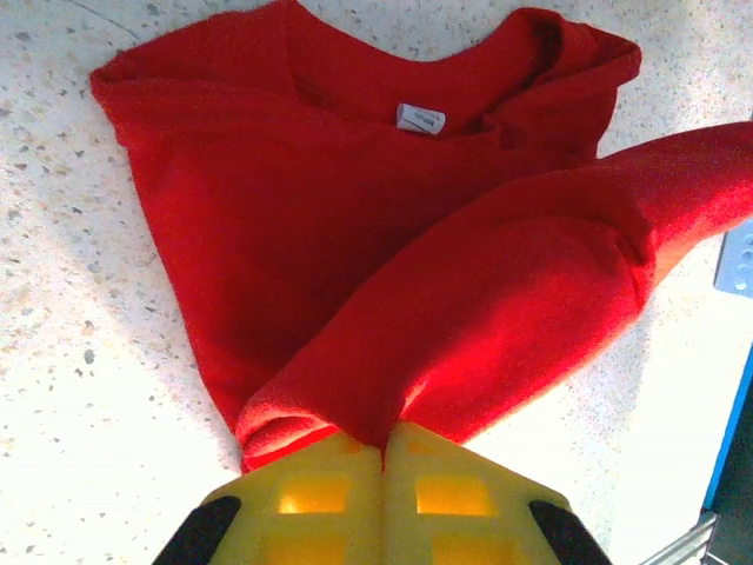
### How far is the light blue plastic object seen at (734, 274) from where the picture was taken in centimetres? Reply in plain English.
From the viewpoint of this photo, the light blue plastic object seen at (734, 274) is 44.2 cm away.

